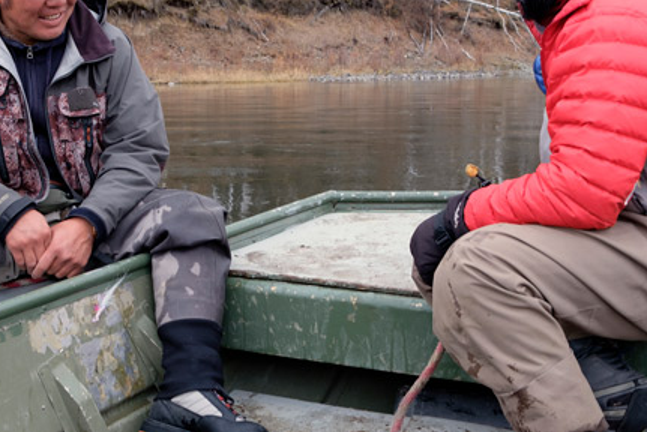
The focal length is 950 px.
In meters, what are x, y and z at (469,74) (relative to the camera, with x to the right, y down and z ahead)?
(5.24, -5.12, 34.31)

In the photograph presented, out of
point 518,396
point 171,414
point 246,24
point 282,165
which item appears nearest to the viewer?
point 518,396

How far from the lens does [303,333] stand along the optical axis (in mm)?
2525

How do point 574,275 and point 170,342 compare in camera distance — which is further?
point 170,342

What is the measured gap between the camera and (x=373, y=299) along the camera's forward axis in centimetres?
243

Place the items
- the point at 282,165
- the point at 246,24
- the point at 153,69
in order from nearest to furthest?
1. the point at 282,165
2. the point at 153,69
3. the point at 246,24

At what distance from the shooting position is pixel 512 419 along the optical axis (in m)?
1.90

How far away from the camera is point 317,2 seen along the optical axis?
110ft

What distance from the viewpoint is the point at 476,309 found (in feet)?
6.24

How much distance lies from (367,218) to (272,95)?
741 inches

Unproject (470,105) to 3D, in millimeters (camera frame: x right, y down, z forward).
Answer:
(3005, -2261, 19501)

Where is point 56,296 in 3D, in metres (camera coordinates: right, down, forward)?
(-0.63, 0.19, 2.23)

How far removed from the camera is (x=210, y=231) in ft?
8.49

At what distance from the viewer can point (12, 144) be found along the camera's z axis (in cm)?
270

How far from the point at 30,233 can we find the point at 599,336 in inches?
56.6

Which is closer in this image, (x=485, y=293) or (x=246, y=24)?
(x=485, y=293)

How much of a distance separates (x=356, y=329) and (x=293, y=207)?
125 cm

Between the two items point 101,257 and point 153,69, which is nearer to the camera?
point 101,257

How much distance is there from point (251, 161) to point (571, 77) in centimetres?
909

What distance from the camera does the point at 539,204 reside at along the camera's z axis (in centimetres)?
194

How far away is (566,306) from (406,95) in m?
21.5

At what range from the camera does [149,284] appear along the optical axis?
2.57 metres

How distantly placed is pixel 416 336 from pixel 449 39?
35.0 metres
